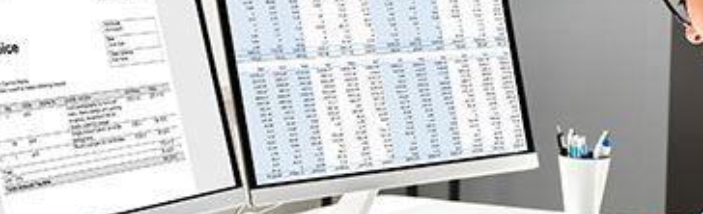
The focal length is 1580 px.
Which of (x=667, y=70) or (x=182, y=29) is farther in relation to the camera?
(x=667, y=70)

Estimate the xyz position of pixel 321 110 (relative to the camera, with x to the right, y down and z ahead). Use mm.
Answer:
(-41, 5, 2190)

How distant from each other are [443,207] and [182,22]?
84cm

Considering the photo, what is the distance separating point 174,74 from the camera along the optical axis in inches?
75.7

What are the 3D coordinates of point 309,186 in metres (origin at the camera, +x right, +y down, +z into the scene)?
(-0.06, 0.11, 2.16)

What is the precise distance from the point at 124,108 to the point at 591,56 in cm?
188

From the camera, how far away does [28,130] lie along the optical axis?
68.1 inches

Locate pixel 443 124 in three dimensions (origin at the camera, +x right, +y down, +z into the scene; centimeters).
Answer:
(14, 3, 234)

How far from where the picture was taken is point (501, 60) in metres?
2.44

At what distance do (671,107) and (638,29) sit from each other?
1.36 feet

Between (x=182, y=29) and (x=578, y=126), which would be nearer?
(x=182, y=29)

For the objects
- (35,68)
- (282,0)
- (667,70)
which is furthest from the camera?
(667,70)

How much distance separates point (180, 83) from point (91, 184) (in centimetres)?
20

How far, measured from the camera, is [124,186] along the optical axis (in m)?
1.83

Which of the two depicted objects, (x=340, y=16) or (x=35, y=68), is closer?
(x=35, y=68)

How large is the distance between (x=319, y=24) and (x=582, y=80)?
4.85ft

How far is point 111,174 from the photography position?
1815 mm

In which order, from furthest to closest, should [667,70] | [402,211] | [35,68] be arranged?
[667,70] > [402,211] > [35,68]

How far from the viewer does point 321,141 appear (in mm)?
2184

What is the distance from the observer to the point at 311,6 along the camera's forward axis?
2.20m

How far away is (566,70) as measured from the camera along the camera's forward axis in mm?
3590

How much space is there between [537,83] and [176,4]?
5.99 feet

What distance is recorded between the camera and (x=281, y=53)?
2.16m
